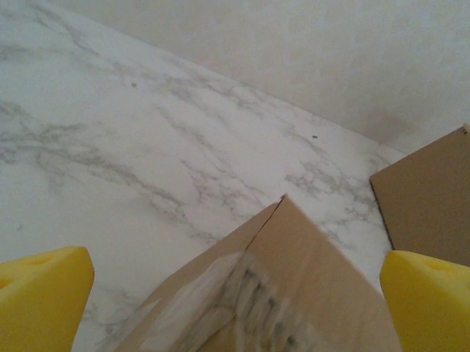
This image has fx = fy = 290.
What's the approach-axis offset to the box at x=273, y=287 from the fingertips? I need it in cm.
0.5 centimeters.

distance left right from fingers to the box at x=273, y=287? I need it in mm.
Right: 14 millimeters.

